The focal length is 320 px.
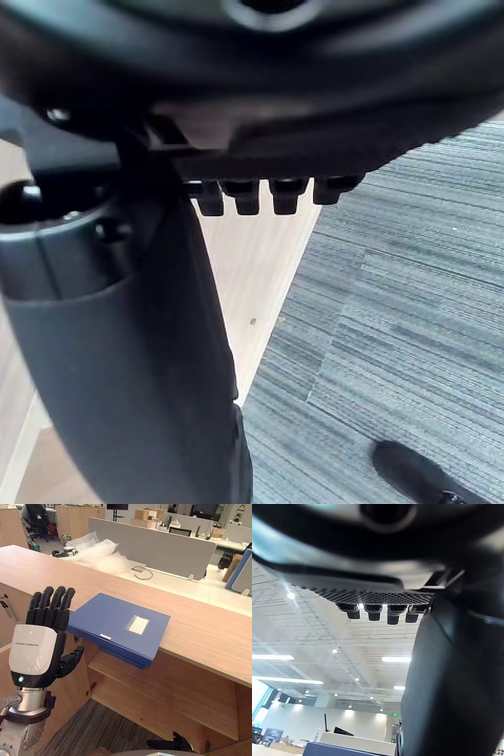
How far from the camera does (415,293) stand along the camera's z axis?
0.551 meters

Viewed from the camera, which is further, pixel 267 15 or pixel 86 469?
pixel 86 469

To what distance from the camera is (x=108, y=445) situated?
2.39 inches

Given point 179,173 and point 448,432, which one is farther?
point 448,432

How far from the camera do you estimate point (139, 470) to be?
0.213 ft

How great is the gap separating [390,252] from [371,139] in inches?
22.49

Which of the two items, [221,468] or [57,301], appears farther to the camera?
[221,468]

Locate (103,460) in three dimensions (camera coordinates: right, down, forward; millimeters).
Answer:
(-30, 42, 62)

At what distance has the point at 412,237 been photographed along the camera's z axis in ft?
1.867

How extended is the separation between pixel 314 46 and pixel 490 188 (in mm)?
633

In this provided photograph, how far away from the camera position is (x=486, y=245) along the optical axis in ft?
1.703

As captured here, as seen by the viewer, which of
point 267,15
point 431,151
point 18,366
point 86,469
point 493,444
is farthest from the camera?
point 431,151

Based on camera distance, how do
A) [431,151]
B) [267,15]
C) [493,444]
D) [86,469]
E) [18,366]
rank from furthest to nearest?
1. [431,151]
2. [493,444]
3. [18,366]
4. [86,469]
5. [267,15]

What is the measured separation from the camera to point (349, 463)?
546 mm

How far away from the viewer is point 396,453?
0.517 m

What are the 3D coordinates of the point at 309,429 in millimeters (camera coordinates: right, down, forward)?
(107, 331, 584)

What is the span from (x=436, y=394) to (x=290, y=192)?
55.7 cm

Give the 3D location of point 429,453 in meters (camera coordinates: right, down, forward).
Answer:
(0.284, 0.323, 0.500)

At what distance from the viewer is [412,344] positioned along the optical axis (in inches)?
21.18

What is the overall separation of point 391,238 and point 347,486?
44.3cm

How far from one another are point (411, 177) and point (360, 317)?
0.277m

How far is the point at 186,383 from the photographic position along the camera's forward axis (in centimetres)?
6.3

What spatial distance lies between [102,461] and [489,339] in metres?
0.599
